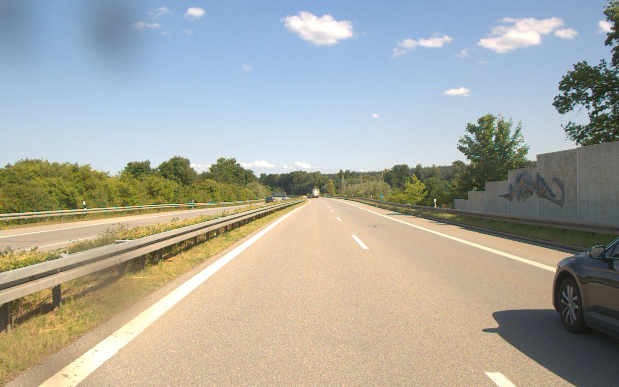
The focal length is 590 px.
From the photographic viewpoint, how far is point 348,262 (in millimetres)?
13405

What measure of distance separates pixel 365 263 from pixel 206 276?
3856 millimetres

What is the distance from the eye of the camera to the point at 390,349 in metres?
5.83

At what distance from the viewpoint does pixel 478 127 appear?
42.9m

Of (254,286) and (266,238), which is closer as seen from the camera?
(254,286)

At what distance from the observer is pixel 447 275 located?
11393 mm

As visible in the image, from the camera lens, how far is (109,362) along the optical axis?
5507mm

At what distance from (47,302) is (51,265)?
126cm

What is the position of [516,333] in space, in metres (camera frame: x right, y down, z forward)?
(2.34, 1.51, 6.54)

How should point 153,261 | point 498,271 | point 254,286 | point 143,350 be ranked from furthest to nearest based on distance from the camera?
point 153,261 > point 498,271 > point 254,286 > point 143,350

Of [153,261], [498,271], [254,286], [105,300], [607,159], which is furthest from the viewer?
[607,159]

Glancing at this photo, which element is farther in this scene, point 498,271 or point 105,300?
point 498,271

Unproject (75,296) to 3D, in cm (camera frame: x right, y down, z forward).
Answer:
(-358, 150, 907)

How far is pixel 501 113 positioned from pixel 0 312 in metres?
39.5

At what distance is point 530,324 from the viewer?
7020mm

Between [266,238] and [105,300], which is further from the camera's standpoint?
[266,238]

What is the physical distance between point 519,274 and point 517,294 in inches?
101

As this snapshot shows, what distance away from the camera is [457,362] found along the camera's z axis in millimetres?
5385

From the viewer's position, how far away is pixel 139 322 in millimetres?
7021

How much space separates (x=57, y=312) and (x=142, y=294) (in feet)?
4.44

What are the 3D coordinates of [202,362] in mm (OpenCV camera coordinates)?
(-979, 1470, 5359)

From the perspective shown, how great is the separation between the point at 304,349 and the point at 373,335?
105cm

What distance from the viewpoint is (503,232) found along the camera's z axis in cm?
2344
